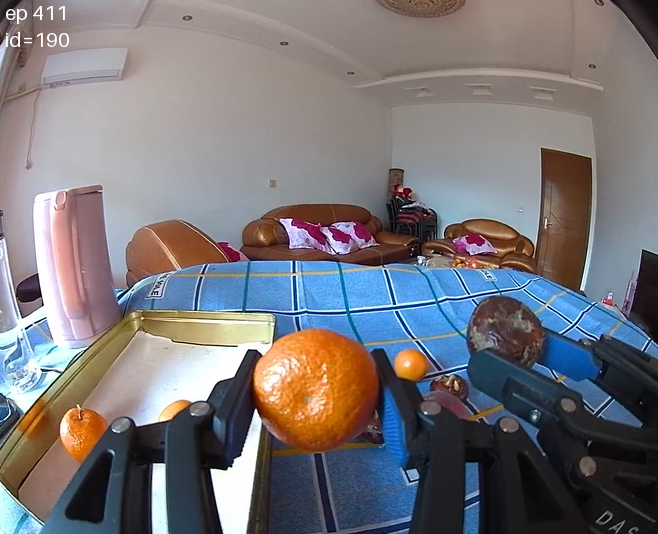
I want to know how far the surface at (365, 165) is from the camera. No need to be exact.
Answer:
Roughly 4.0 m.
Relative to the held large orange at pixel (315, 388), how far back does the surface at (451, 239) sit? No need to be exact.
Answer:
The surface at (451, 239) is farther by 3.4 m.
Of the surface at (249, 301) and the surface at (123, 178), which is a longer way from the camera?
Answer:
I think the surface at (123, 178).
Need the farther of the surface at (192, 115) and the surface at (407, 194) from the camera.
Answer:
The surface at (407, 194) is farther.
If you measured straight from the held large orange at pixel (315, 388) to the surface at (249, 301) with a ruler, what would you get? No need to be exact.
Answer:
About 0.3 m apart.
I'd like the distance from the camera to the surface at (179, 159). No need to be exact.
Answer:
It's about 2.1 m away.
